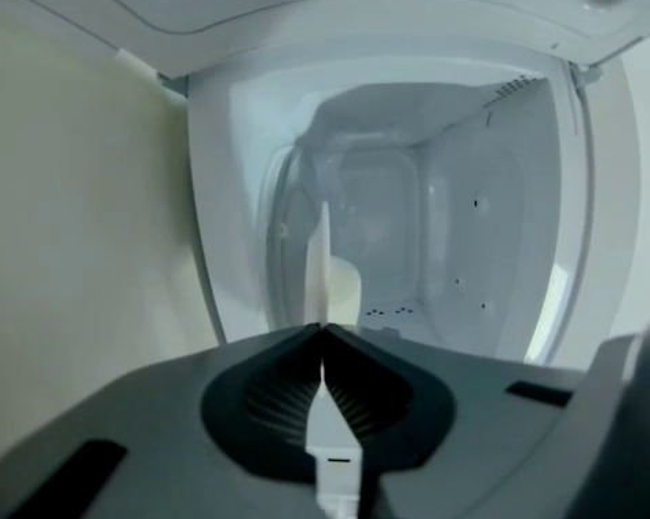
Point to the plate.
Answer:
(325, 265)

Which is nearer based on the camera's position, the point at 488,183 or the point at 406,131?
the point at 488,183

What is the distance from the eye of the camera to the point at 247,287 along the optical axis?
127 mm

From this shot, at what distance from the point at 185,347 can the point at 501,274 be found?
256 millimetres

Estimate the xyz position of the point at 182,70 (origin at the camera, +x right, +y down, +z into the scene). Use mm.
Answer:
(-67, -83, 59)

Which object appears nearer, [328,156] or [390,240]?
[328,156]

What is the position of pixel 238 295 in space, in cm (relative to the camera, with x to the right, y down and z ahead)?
(-5.4, 2.4, 12.8)

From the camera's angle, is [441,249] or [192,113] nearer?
[192,113]

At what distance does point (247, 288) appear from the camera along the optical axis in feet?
0.416

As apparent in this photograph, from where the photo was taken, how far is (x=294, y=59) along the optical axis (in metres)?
0.065

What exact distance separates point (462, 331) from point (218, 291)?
10.30 inches

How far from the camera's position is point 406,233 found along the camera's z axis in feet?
1.063

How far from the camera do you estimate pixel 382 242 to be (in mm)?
333

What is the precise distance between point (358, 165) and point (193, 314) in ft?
0.931

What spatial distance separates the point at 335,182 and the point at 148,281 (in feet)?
0.895

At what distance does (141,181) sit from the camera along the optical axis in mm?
87

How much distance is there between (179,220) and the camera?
0.120 m

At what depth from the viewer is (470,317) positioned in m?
0.209
